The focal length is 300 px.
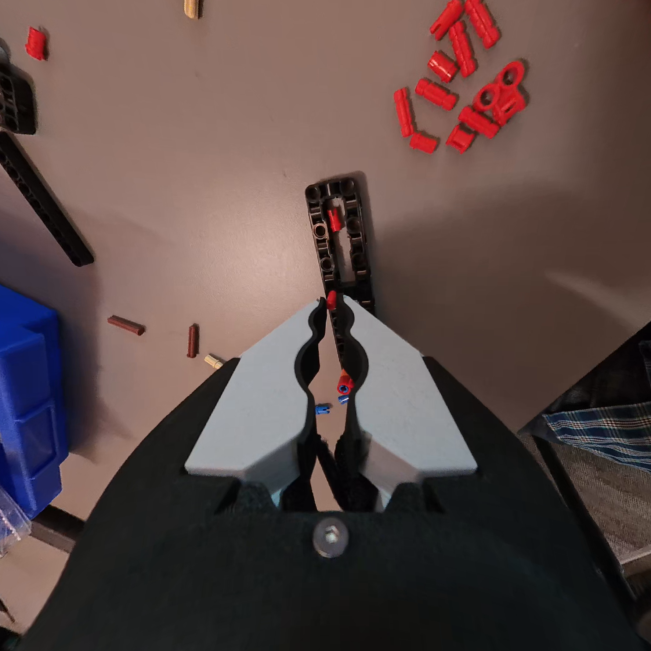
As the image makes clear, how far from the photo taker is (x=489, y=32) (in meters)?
0.100

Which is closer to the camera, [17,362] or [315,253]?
[315,253]

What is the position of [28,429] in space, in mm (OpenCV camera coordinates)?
(-207, 72, 211)

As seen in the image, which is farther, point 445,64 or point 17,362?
point 17,362

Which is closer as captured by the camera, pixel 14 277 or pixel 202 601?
pixel 202 601

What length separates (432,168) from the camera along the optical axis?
125mm

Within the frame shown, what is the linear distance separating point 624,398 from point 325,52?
0.300 m

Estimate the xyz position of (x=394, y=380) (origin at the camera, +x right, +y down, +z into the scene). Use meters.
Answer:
(0.020, 0.016, 0.085)

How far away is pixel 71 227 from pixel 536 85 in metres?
0.236

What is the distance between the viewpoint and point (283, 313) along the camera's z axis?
174 mm

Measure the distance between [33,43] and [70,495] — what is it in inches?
17.06

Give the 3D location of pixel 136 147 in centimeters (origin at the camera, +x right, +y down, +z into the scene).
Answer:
(-9.1, -8.6, 14.9)

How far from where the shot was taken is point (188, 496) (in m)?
0.058

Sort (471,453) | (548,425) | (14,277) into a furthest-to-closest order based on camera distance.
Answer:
1. (548,425)
2. (14,277)
3. (471,453)

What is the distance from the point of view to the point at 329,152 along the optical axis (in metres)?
0.131

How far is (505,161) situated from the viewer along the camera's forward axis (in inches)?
4.64

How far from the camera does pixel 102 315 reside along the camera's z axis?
0.207 metres

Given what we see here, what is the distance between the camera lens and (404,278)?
0.149 m

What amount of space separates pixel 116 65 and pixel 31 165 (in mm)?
79

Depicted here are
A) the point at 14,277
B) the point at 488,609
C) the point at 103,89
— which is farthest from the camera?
the point at 14,277

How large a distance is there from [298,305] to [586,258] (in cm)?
13.7

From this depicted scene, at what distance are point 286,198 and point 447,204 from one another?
0.242ft

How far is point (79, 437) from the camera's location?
289 mm
